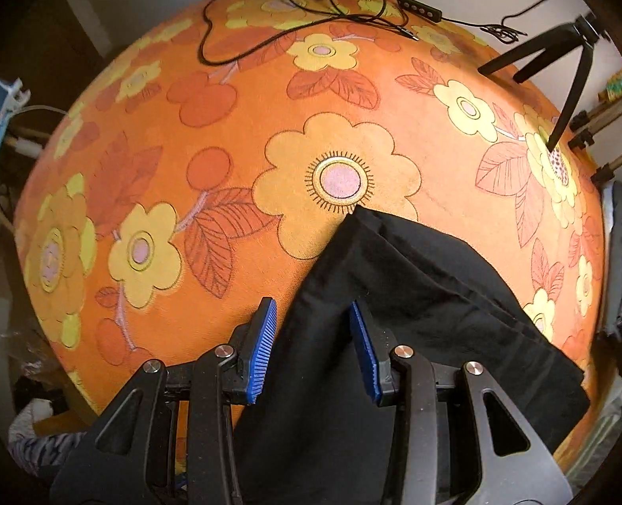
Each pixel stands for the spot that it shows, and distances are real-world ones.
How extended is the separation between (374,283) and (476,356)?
8.0cm

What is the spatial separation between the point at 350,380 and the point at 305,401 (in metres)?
0.03

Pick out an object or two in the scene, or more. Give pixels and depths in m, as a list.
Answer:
- black pants (428, 295): 0.115 m
- cloth (415, 310): 0.115 m

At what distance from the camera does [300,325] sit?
0.381ft

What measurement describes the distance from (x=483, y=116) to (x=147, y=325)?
0.32 meters

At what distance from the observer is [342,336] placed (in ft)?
0.38

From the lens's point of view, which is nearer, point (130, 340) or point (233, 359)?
point (233, 359)

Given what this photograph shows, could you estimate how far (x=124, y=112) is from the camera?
154 mm

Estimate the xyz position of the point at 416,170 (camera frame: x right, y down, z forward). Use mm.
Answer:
(70, -54, 145)

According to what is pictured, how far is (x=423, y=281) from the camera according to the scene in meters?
0.12

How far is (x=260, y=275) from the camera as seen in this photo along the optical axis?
0.13 metres

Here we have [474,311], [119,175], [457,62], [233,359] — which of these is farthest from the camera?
[457,62]

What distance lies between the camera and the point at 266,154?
5.64 inches

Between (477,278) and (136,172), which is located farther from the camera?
(136,172)

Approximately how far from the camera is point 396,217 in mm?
127

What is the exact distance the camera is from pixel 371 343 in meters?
0.08

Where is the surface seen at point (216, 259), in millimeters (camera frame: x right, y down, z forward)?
(-54, 4, 131)

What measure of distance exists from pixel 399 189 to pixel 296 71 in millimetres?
128
